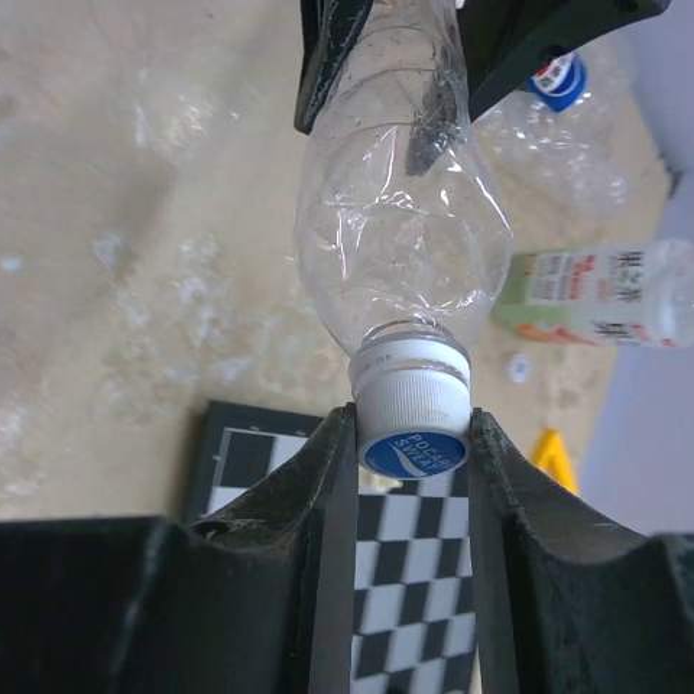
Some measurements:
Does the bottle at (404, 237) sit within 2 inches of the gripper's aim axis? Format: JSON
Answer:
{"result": true}
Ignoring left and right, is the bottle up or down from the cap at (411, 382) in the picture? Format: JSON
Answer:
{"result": "up"}
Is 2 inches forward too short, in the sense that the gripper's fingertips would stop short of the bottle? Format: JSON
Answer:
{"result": false}
